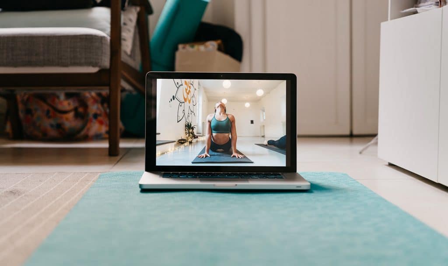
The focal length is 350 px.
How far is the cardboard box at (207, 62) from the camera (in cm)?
196.2
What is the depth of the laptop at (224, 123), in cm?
78.0
